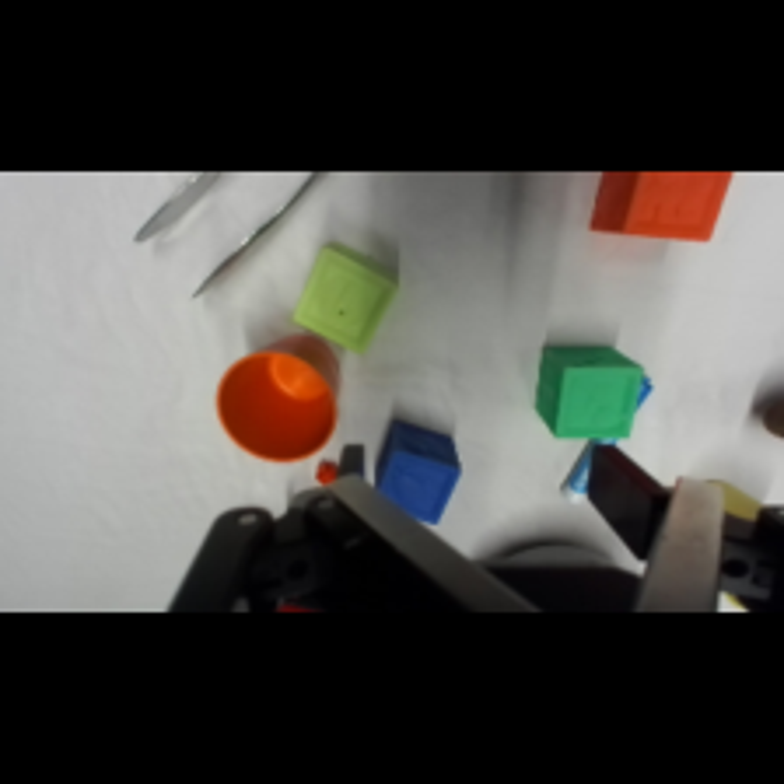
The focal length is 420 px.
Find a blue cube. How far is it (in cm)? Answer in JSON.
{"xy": [418, 470], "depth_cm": 32.6}
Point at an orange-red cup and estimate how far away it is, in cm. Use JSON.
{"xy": [278, 404], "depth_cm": 33.4}
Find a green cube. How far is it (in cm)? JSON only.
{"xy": [582, 393], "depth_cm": 29.8}
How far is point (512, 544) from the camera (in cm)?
40.7
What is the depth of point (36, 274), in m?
0.32
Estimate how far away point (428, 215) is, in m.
0.30
